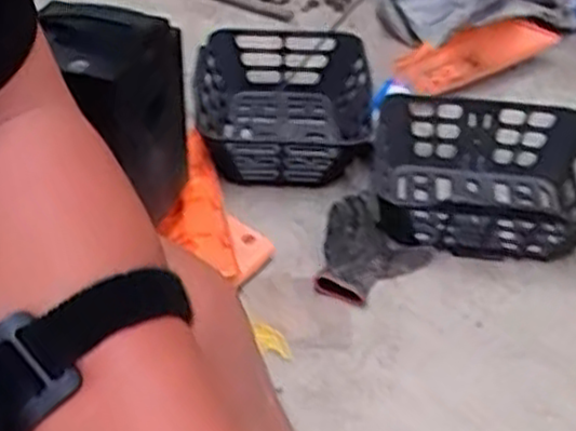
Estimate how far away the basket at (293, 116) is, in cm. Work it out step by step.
Edges: (194, 106), (370, 106)
Physical span ~ 28.2 cm
Apparent span = 370 - 194 = 176 px
Focal length ~ 790 px
Distance = focal length * physical span / apparent span = 790 * 28.2 / 176 = 126.6 cm
